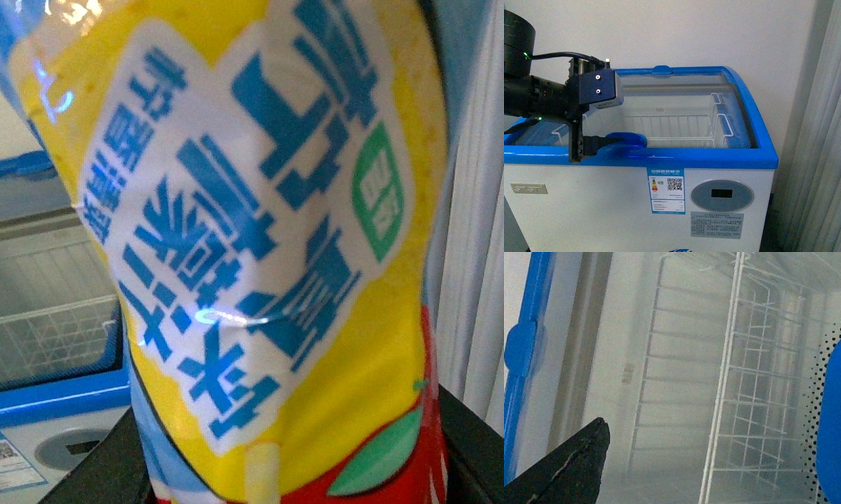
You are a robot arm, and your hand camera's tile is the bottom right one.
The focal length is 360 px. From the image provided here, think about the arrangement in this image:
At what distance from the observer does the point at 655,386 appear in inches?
24.69

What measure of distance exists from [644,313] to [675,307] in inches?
2.30

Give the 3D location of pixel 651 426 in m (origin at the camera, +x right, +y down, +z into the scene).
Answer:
(-0.034, 0.082, 0.628)

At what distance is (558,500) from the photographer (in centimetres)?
8.0

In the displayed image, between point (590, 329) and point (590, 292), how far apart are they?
0.098 feet

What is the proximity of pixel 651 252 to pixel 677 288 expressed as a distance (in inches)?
2.94

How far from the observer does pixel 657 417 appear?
2.069ft

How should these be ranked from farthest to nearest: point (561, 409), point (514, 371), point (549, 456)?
point (514, 371) > point (561, 409) > point (549, 456)

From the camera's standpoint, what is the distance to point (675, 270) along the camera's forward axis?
0.623 metres

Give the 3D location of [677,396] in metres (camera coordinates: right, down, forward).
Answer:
(0.009, 0.033, 0.646)

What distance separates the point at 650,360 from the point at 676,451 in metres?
0.168

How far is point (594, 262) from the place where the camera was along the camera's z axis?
30.0cm

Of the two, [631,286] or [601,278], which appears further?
[631,286]

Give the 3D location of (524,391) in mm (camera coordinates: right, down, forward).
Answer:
(-198, 17, 516)

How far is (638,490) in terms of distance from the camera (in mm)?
560

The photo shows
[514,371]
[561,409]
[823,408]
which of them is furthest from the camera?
[514,371]

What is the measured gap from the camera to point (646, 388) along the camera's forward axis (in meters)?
0.619

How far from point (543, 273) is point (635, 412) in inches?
10.07

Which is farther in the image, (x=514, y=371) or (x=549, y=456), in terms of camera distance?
(x=514, y=371)

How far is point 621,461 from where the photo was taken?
1.982ft

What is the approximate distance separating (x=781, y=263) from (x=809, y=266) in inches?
1.63

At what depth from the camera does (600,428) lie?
3.89 inches
